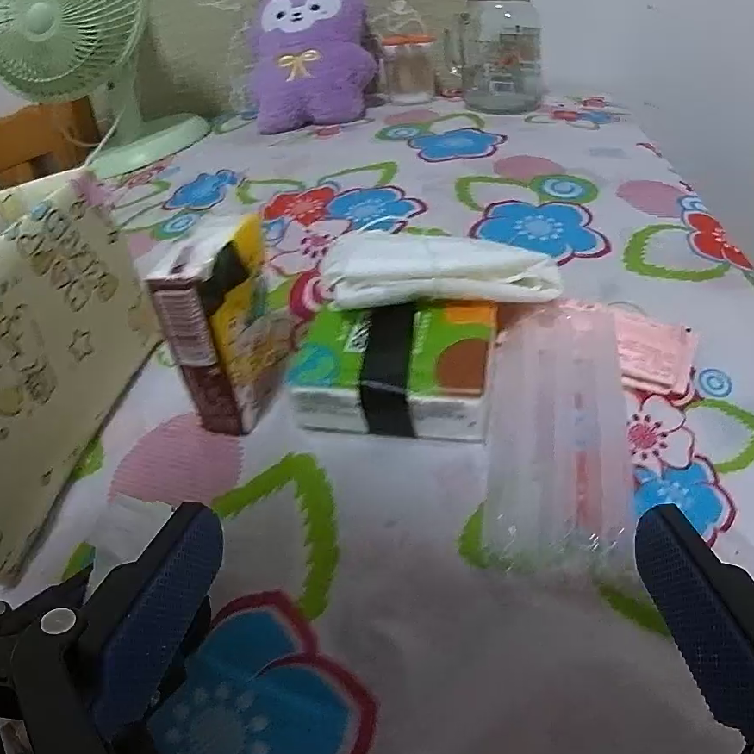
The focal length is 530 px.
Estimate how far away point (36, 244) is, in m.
0.157
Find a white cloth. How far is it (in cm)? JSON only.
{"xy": [367, 271], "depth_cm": 18.7}
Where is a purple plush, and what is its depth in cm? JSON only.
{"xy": [314, 71], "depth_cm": 47.8}
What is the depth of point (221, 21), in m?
0.548
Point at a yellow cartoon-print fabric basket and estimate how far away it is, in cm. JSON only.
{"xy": [12, 274], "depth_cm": 14.6}
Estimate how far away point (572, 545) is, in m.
0.137
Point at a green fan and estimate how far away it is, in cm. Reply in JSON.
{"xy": [60, 2], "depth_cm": 33.2}
